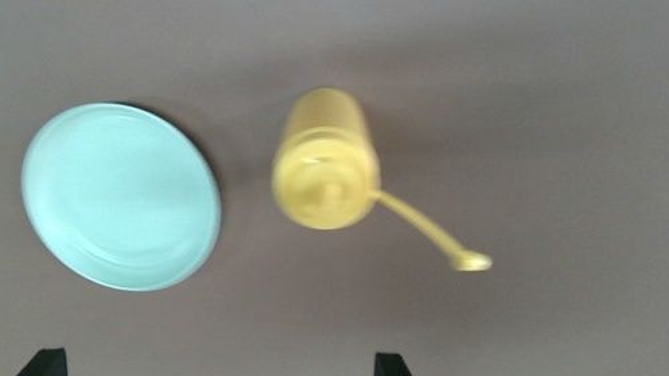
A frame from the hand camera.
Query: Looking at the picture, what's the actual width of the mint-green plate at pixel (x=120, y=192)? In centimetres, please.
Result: 20.3 centimetres.
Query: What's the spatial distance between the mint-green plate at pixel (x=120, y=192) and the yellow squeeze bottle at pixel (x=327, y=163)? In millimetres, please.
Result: 282 millimetres.
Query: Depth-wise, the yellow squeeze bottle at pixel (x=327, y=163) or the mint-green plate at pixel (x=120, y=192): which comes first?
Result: The yellow squeeze bottle.
